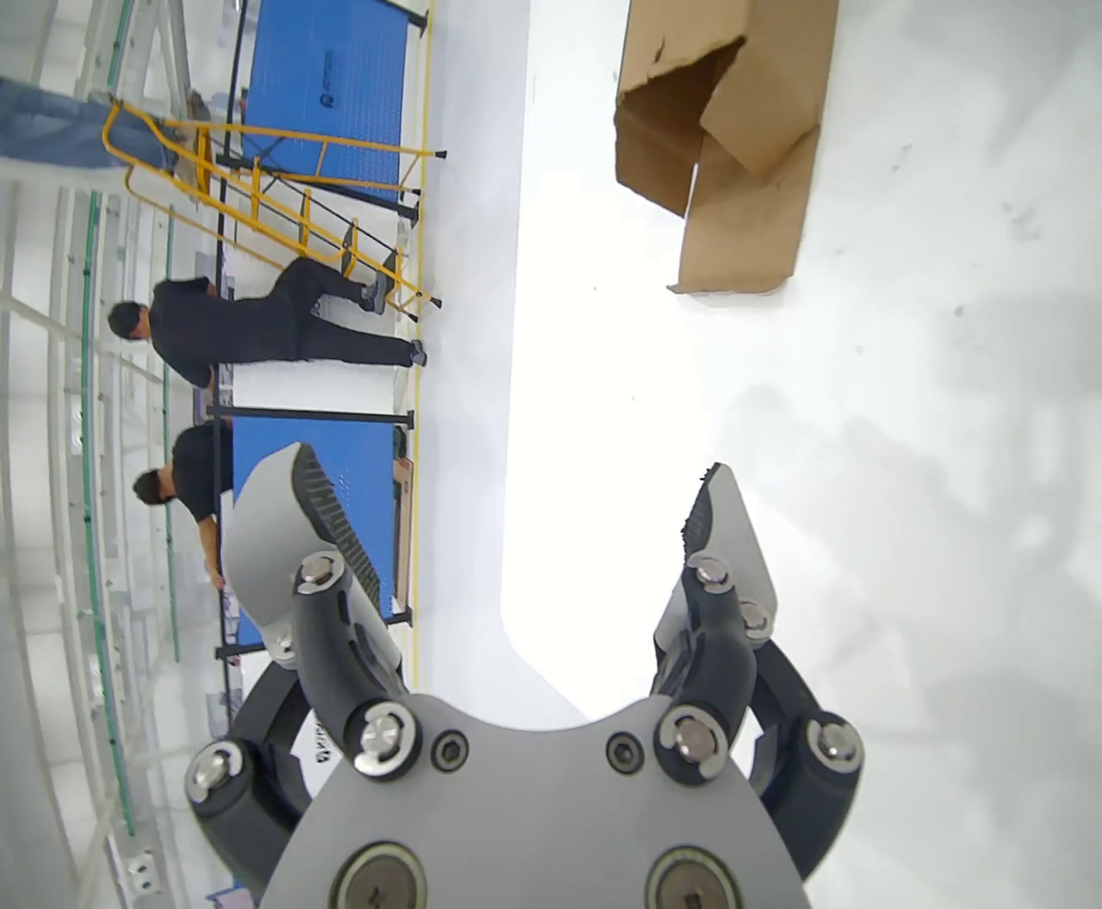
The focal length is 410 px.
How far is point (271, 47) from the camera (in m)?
2.213
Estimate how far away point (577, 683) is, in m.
0.383
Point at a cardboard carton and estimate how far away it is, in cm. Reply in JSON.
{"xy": [721, 95], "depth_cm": 18.4}
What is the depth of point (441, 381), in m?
2.423
